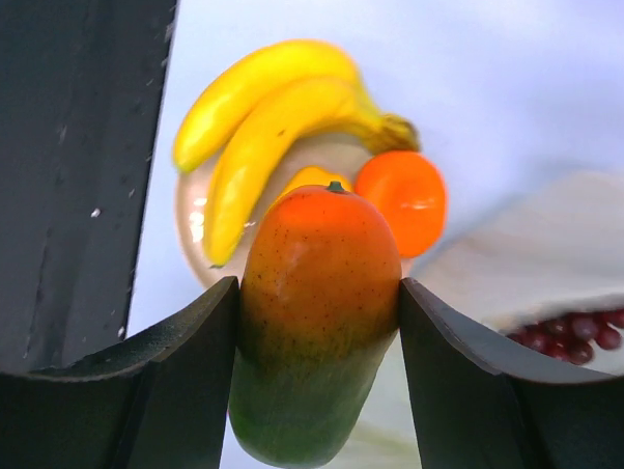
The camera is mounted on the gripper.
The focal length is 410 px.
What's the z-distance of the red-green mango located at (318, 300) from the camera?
around 4.6in
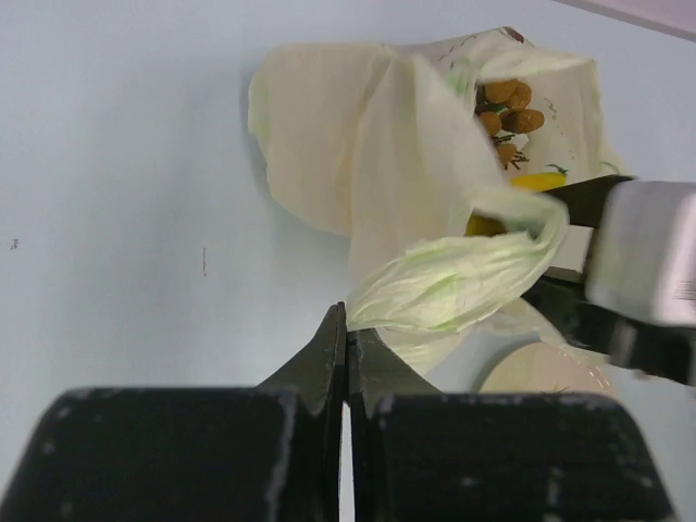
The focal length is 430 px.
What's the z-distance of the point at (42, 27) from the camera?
around 14.2in
